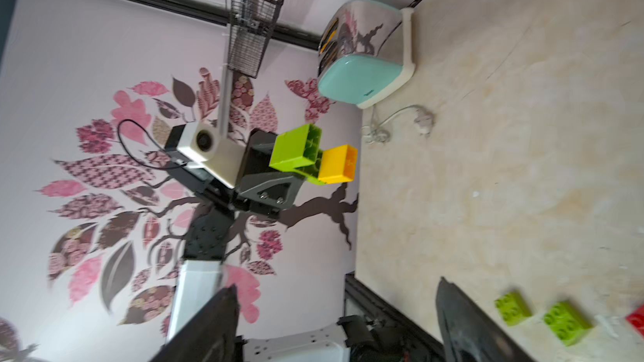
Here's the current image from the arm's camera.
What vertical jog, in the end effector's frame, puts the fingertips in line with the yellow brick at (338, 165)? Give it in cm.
3.8 cm down
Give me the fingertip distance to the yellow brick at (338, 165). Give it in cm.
16.6 cm
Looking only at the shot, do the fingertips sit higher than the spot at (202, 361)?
yes
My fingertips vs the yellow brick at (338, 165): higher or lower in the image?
lower
